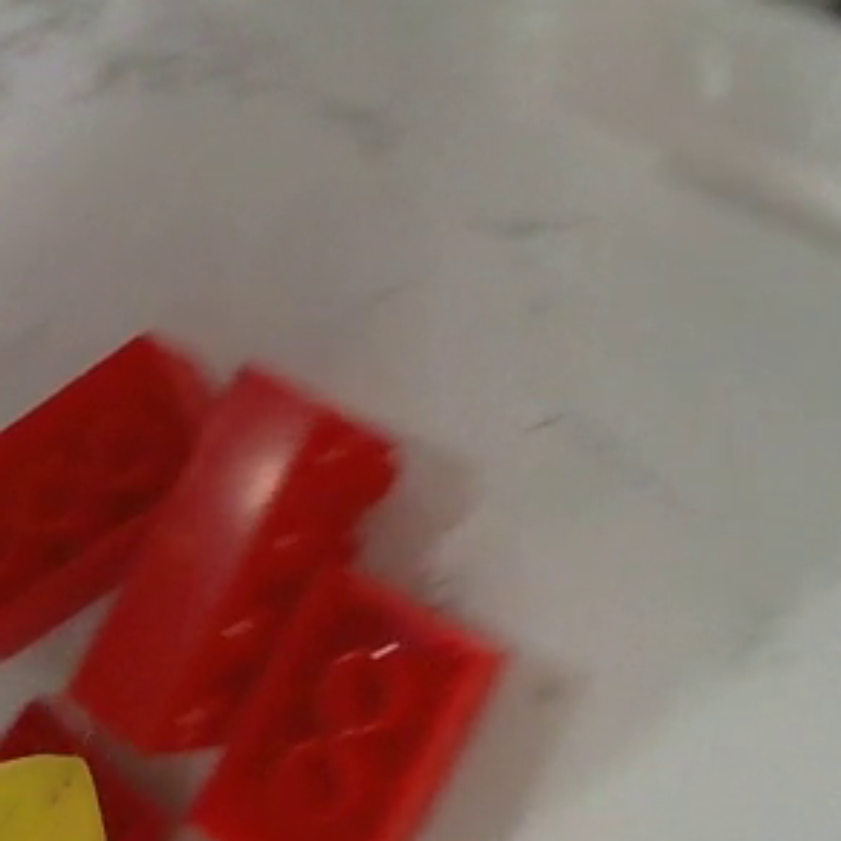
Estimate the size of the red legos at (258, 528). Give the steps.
Physical size ≈ 6.3 cm
Endpoints: (146, 752), (323, 402)
Size in the image = √((323 - 146)² + (752 - 402)²) = 392 px
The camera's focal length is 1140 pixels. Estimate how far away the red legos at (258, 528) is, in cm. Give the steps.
Depth = focal length × physical size / size in the image = 1140 × 6.3 / 392 = 18.3 cm
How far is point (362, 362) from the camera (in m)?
0.22
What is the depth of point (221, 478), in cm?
18.8
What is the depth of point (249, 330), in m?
0.23
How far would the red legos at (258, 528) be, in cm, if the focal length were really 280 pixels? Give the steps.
Depth = focal length × physical size / size in the image = 280 × 6.3 / 392 = 4.5 cm
